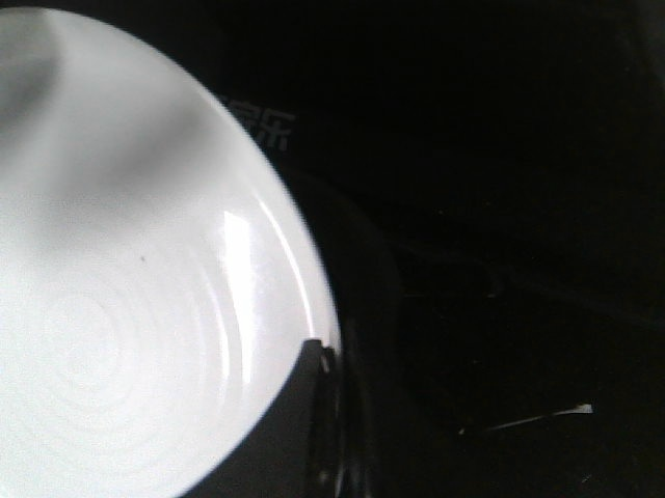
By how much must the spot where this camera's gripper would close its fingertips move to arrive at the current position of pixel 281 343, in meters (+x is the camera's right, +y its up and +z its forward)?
(-0.016, 0.004, 0.017)

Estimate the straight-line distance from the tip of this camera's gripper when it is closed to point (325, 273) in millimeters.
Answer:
27

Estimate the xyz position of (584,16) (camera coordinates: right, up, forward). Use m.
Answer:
(0.088, 0.076, 0.178)

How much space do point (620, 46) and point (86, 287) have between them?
0.614 feet

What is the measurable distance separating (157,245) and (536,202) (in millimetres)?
125

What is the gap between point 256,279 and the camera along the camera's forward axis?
137mm

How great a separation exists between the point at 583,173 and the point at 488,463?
0.103 metres

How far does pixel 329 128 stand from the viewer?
19.5cm

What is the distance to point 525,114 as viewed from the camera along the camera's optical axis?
18.0 cm

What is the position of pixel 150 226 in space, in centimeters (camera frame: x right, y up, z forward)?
(-5.0, 0.3, 14.2)

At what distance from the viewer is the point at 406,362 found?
18.3cm

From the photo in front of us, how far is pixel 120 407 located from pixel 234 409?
0.034 meters

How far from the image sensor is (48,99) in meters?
0.136

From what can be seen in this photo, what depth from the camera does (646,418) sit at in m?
0.164

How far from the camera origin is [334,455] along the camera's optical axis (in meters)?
0.090

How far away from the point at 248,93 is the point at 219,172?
79mm

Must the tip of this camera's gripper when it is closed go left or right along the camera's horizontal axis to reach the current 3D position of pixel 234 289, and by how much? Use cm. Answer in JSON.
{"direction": "left", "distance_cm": 2.9}

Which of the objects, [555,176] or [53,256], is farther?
[555,176]

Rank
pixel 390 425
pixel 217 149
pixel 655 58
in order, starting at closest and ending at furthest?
pixel 390 425 < pixel 217 149 < pixel 655 58

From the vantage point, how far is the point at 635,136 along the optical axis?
0.563 ft

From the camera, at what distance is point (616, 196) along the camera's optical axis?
17.1 centimetres

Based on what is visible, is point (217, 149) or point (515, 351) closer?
point (217, 149)

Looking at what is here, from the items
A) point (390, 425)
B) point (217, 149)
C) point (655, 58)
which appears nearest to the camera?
point (390, 425)

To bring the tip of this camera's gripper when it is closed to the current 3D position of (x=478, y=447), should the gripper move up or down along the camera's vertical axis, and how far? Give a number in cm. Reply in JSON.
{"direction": "down", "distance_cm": 4.0}

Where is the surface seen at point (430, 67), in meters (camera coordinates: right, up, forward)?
(0.037, 0.062, 0.188)

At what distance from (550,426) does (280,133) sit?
5.56 inches

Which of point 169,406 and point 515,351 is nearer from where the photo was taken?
point 169,406
